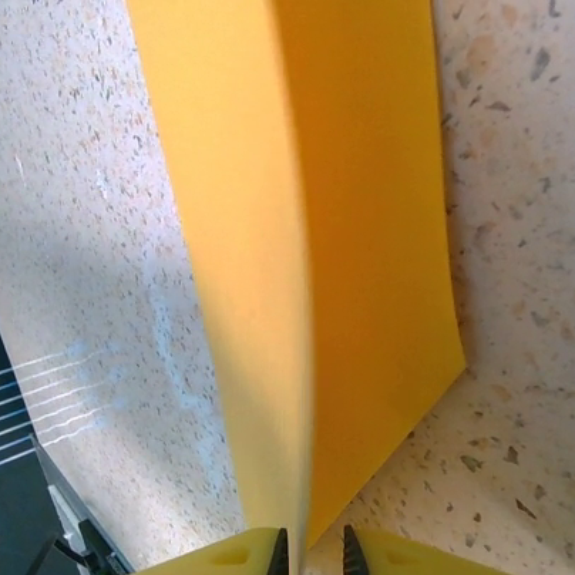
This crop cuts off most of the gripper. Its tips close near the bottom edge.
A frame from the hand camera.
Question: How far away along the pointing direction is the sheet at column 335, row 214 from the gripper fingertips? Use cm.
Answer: 1.9

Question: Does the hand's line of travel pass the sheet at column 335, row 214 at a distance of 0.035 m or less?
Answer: No.

